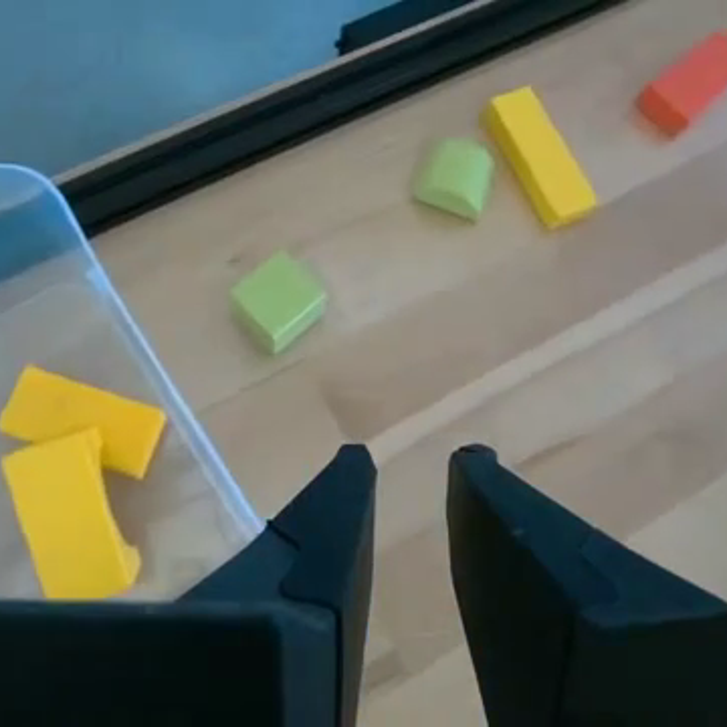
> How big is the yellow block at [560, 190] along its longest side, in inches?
Best guess, 2.9 inches.
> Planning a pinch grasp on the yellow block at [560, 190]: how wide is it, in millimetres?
I'd say 28 millimetres.
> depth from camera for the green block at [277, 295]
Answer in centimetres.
The green block at [277, 295] sits about 27.6 centimetres away.
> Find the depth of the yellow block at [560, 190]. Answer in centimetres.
31.9 centimetres or so.
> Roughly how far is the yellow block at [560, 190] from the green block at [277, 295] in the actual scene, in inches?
Estimated: 6.0 inches.
